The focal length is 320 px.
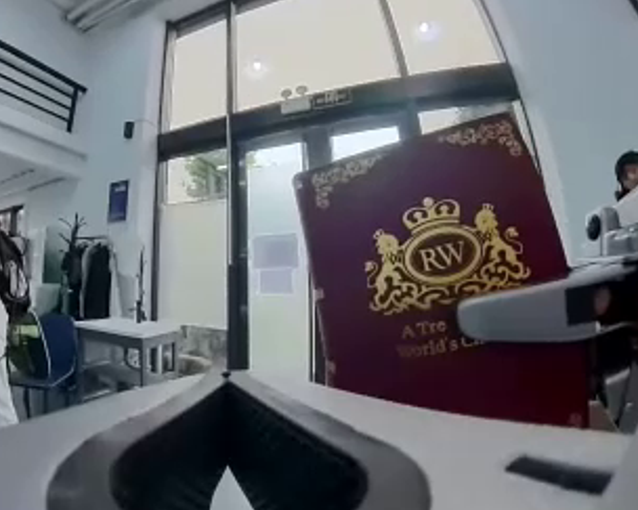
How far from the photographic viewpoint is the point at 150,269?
3.005m

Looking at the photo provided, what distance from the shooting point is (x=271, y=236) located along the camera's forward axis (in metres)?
2.856

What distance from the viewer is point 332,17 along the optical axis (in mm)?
2905

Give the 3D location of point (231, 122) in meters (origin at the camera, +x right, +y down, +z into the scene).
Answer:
(-0.824, -1.331, 2.915)

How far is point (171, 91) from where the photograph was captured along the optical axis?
3.243m

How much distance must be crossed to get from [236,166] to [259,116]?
21.66 inches

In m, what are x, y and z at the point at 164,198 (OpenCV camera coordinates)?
(-1.675, -0.617, 3.153)

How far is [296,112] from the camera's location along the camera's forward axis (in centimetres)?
276.0

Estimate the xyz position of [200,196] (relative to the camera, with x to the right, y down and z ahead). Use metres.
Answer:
(-1.211, -0.608, 3.081)

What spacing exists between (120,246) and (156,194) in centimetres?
78.7

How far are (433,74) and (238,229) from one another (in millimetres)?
2260

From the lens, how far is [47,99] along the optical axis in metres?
2.610

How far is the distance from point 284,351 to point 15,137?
3.502m

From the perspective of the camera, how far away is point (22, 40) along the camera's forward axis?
213.1cm

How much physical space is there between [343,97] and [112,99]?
9.087 ft

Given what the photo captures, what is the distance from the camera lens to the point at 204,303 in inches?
118.54

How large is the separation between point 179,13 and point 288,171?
111.02 inches

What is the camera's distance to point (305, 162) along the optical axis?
111.12 inches
